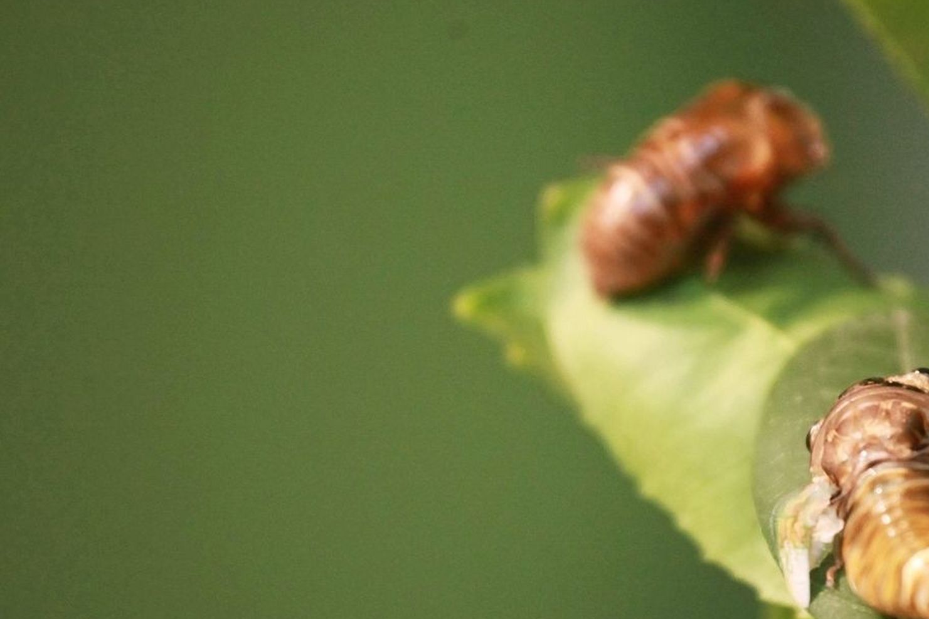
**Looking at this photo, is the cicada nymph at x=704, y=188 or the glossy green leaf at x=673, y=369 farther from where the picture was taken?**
the cicada nymph

